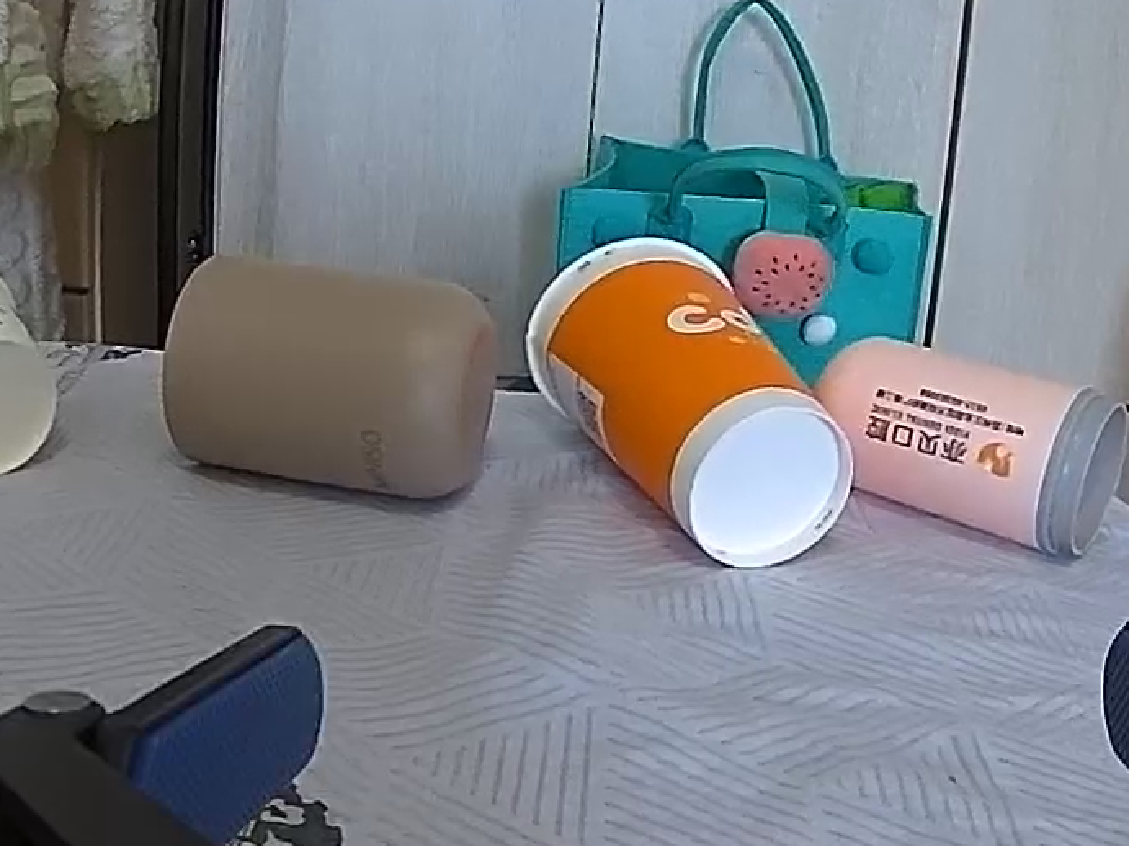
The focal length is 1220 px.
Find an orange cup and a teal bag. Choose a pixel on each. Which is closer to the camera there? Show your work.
Orange cup: at (644, 345), depth ≈ 42.8 cm
Teal bag: at (807, 242), depth ≈ 94.3 cm
Comparison: 42.8 < 94.3
Closer: orange cup
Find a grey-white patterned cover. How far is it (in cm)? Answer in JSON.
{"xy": [598, 750], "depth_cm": 28.4}
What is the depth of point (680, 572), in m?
0.39
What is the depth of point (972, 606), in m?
0.39
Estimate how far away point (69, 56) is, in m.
0.95
